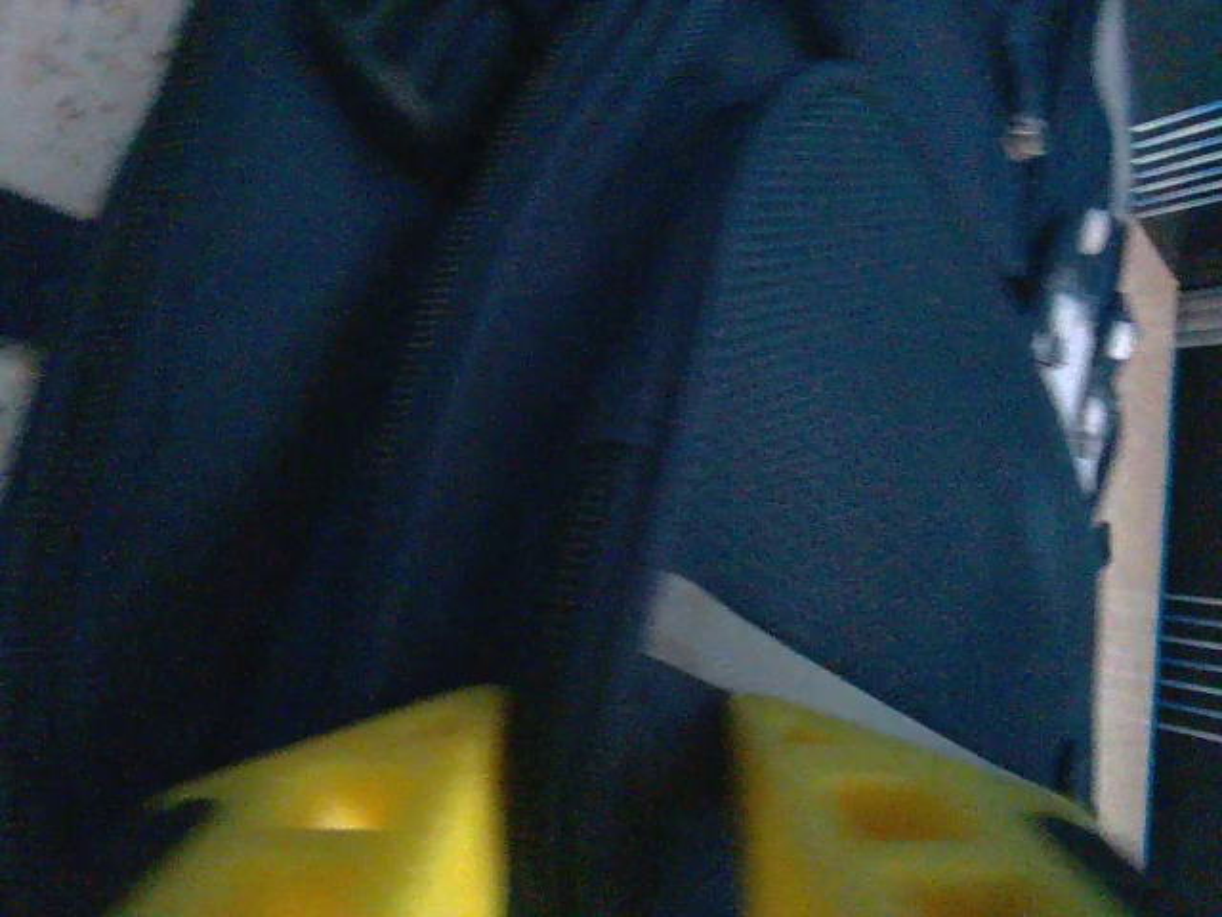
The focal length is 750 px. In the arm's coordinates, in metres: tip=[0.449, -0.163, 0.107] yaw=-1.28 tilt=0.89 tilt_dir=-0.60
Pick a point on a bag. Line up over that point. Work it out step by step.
Bag: at (711, 319)
Spot straight below the gripper: (621, 730)
Gap right in the image ≈ 0.019 m
Gap up in the image ≈ 0.055 m
Image right, in the arm's axes = (cos(yaw), sin(yaw)) = (cos(-1.28), sin(-1.28)) = (0.287, -0.958)
Image up, in the arm's axes = (-sin(yaw), cos(yaw)) = (0.958, 0.287)
Move = gap right × image right + gap up × image up = 0.019 × (0.287, -0.958) + 0.055 × (0.958, 0.287) = (0.058, -0.002) m
Target = tip + move = (0.449, -0.163) + (0.058, -0.002) = (0.507, -0.165) m
Length of the move = √(0.058² + (-0.002)²) = 0.058 m
Lined up before moving (within 0.02 m)? 0.058 ≥ 0.02, so no
